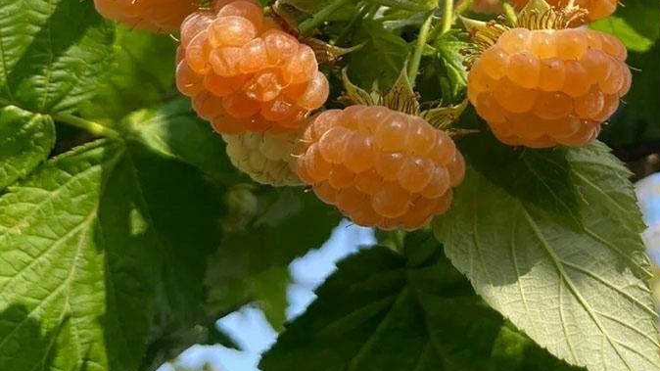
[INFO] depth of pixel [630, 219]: 18.5 centimetres
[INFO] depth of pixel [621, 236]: 18.6 centimetres
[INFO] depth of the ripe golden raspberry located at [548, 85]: 17.0 centimetres
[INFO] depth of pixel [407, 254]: 22.9 centimetres
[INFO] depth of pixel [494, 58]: 17.3 centimetres
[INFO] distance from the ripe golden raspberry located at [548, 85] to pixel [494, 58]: 0.8 centimetres
